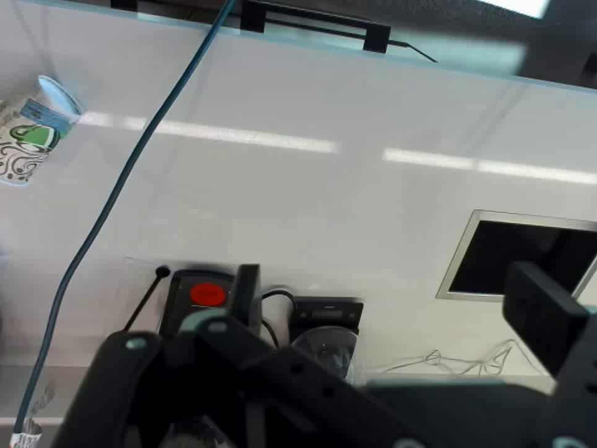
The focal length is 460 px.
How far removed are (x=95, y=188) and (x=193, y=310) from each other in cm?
22.0

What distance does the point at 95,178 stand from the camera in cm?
63.3

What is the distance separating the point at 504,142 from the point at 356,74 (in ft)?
0.837

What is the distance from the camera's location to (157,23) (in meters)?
0.536

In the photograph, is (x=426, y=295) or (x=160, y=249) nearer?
(x=160, y=249)

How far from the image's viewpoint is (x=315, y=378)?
3.49 inches

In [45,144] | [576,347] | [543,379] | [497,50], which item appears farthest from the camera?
[497,50]

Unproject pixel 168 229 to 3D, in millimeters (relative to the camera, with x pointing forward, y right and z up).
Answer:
(692, -197, -9)

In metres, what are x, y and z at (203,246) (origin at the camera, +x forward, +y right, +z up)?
(0.716, -0.150, -0.036)

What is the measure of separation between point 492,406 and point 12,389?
2.835 feet

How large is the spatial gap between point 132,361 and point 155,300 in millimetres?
696

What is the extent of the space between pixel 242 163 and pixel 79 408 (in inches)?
22.56

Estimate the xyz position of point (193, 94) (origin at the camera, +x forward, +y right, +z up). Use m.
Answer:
(0.586, -0.134, 0.165)

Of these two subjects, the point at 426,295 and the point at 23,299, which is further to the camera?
the point at 426,295

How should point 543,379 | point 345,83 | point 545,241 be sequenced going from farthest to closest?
1. point 543,379
2. point 545,241
3. point 345,83

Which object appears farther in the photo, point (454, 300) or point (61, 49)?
point (454, 300)

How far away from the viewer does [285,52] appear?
0.570 metres

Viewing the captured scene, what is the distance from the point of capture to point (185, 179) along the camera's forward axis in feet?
2.132

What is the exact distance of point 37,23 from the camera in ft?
1.715

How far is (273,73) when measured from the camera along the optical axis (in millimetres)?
582

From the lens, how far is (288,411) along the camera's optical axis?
0.084m

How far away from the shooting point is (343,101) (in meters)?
0.614

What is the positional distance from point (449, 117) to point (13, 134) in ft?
1.799
